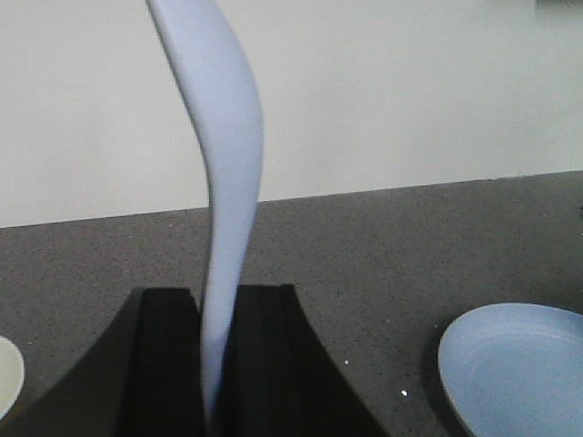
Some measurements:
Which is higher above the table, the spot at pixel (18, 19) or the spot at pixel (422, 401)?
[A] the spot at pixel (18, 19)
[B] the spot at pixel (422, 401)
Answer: [A]
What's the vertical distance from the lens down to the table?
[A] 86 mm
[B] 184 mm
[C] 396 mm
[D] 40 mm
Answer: [C]
